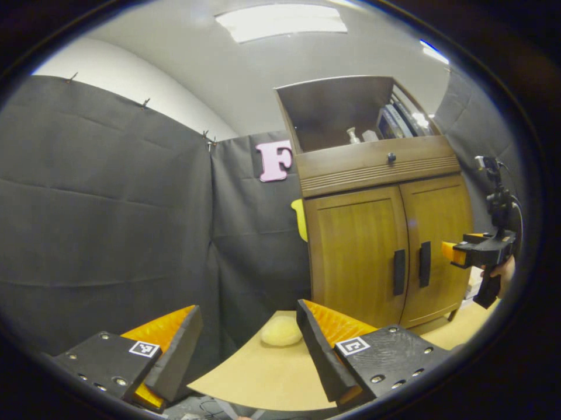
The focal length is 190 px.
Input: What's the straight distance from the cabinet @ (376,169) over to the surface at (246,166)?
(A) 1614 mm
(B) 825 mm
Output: B
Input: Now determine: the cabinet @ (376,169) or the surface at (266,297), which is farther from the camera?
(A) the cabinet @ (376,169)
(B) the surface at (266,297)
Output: B
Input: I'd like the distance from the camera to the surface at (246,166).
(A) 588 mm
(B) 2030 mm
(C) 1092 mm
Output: C
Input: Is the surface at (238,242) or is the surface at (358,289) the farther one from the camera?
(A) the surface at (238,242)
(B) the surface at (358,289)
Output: A
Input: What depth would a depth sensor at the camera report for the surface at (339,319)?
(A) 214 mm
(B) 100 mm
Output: B
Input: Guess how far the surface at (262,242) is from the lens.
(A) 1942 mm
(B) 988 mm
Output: B
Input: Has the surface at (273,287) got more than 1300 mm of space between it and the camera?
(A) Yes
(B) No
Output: B
